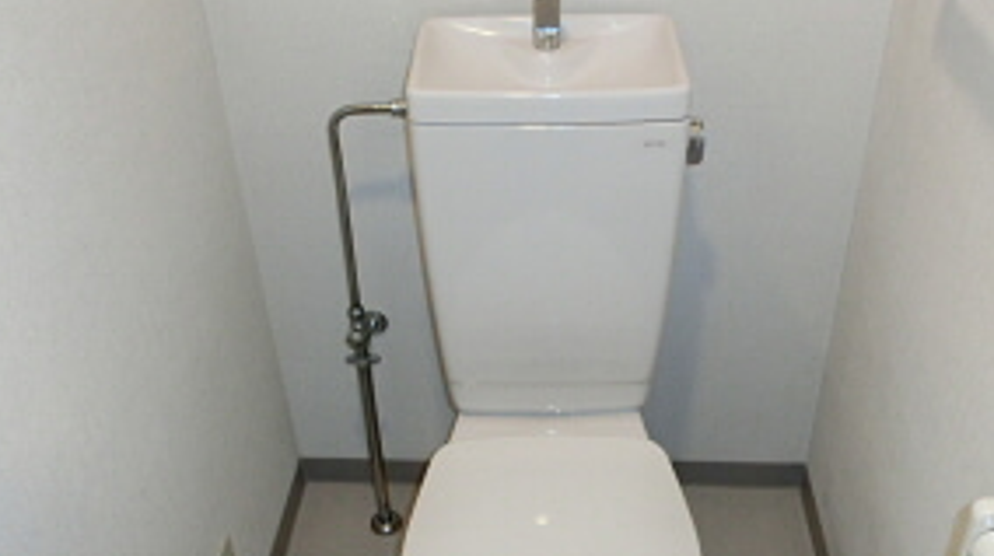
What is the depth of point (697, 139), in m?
1.315
